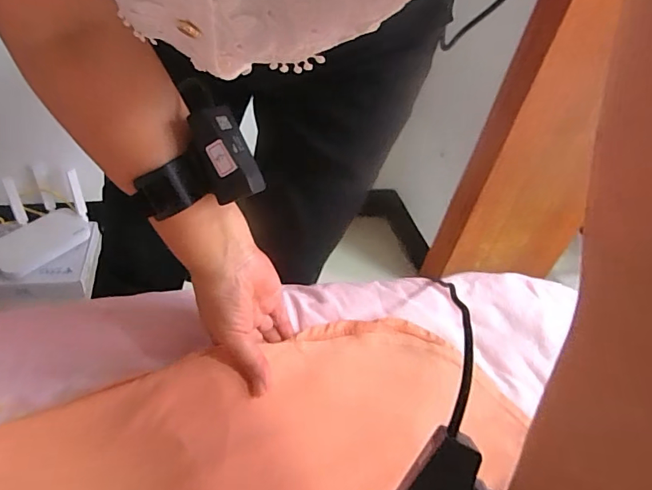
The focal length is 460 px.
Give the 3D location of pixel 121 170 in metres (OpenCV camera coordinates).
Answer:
(-0.148, -0.054, 0.310)

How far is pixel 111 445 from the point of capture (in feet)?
1.080

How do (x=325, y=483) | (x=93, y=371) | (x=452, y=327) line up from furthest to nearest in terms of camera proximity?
(x=452, y=327) → (x=93, y=371) → (x=325, y=483)

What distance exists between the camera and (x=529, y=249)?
3.656 feet

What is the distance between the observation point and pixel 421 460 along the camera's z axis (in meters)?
0.234

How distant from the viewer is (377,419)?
395 mm

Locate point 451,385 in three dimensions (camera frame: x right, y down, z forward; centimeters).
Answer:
(10.6, 12.1, 42.9)

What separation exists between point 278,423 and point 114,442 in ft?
0.411

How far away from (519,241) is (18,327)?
39.31 inches

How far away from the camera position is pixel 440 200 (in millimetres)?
1106

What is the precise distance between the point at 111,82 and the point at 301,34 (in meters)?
0.169

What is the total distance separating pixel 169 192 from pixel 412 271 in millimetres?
1011

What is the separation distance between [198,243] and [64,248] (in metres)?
0.847

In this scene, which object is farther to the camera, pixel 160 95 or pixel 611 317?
pixel 160 95

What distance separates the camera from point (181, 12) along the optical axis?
0.176 metres

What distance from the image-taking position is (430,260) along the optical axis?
1.121 meters

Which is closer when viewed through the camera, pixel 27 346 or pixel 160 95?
pixel 160 95

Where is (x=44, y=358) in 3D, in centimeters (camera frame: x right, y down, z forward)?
(-26.0, 10.5, 39.6)

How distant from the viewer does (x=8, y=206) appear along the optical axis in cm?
96.7

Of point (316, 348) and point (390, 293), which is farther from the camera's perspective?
point (390, 293)

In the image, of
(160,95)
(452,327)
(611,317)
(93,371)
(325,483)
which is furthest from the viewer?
(452,327)

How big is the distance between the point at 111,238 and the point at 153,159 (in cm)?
37.2

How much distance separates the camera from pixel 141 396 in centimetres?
35.3
